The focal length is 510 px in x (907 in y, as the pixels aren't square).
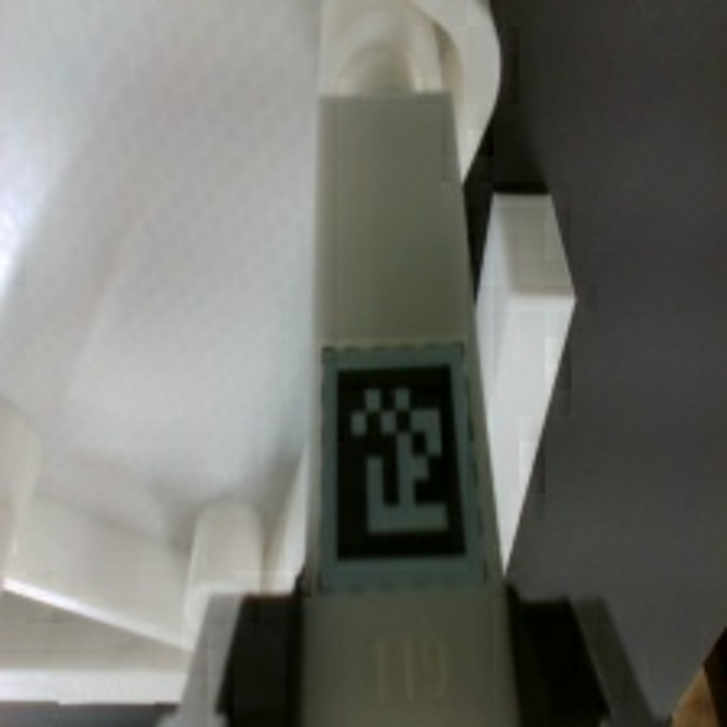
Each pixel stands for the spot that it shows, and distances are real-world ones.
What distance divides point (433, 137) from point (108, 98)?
115 millimetres

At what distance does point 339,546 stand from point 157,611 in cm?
20.6

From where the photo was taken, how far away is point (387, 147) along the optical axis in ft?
0.33

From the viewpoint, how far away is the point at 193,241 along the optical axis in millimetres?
186

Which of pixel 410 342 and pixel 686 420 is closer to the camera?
pixel 410 342

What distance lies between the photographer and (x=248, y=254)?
0.620 feet

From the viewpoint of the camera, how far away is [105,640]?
10.67 inches

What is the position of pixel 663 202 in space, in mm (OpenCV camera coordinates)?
(107, -32, 187)

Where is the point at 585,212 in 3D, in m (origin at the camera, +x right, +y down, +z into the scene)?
(0.079, -0.030, 0.188)

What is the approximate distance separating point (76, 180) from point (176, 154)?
0.04 m

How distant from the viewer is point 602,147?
177 millimetres

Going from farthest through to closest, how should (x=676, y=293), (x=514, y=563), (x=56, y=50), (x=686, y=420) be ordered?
(x=514, y=563)
(x=686, y=420)
(x=676, y=293)
(x=56, y=50)

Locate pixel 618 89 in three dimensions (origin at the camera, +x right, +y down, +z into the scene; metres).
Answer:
(0.081, -0.049, 0.168)

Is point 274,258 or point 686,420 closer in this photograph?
point 274,258

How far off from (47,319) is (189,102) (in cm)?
8.5

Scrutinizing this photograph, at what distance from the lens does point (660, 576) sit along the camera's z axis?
0.29 metres

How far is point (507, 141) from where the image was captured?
0.574ft

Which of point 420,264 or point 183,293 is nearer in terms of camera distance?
point 420,264

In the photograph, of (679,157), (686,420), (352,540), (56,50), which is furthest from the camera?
(686,420)

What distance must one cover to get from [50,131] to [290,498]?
0.420 ft

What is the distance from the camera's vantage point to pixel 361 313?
0.299 ft

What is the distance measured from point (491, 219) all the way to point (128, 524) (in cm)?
19.4

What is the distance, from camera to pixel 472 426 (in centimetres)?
8.5
